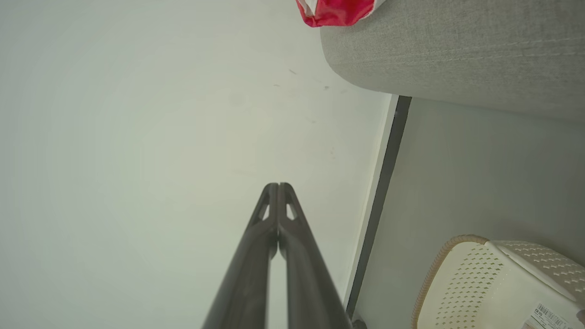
1. how far is it the spot located at x=337, y=8 to the spot at x=105, y=287
approximately 102.2 centimetres
2. For my depth test, please say which of the seat located at x=459, y=46 and the spot at x=473, y=173 is the farther object.
the spot at x=473, y=173
3. What distance separates the spot at x=159, y=156 from the seat located at x=459, y=46?
approximately 64.6 centimetres
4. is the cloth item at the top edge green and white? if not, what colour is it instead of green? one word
red
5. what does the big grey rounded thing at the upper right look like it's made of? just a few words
woven grey fabric
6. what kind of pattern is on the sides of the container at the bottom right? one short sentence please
it has rows of small holes or dots all over it.
7. The spot at x=47, y=17 is further than the spot at x=445, y=24 by how much?
approximately 28.2 centimetres
